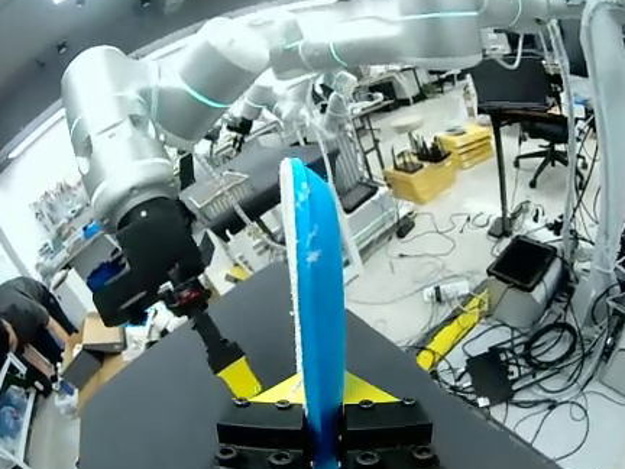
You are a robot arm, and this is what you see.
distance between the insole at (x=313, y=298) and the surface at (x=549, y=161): 2594 mm
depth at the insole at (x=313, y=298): 73 mm
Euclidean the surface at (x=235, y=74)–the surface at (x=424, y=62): 273 mm
